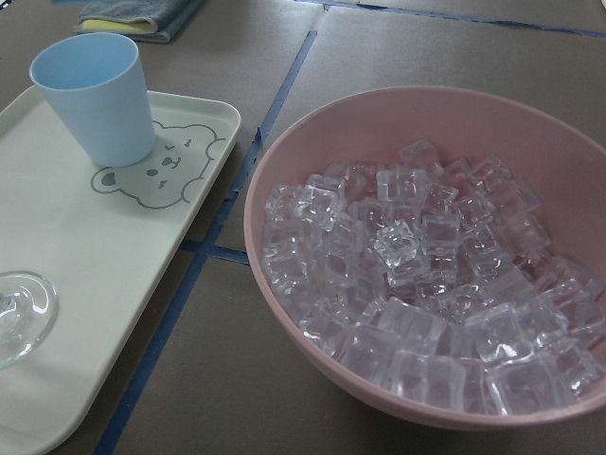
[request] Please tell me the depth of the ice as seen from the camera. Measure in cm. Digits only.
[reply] 25.0
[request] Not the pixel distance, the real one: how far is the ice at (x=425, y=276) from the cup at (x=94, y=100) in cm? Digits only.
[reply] 25.6
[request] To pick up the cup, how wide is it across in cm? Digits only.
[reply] 7.2
